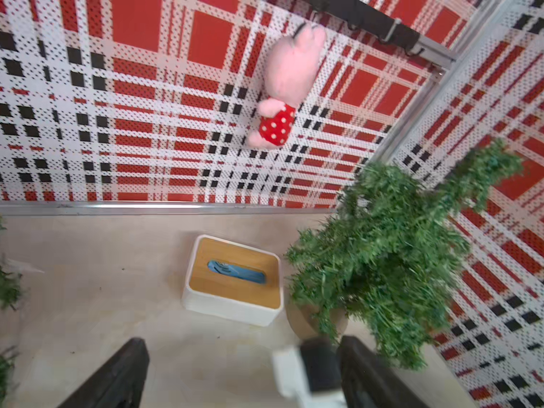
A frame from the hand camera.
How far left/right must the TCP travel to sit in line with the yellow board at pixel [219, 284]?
0.037 metres to the left to line up with the yellow board at pixel [219, 284].
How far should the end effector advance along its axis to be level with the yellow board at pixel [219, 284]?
Roughly 0.263 metres ahead of the tips.
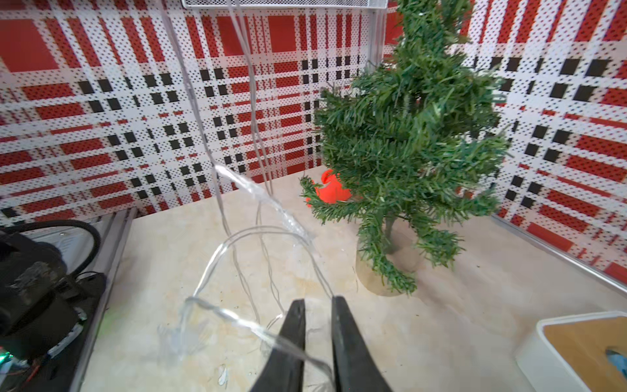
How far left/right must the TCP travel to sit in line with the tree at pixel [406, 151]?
0.088 metres to the right to line up with the tree at pixel [406, 151].
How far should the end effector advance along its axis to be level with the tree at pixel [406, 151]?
Roughly 0.149 metres ahead of the tips.
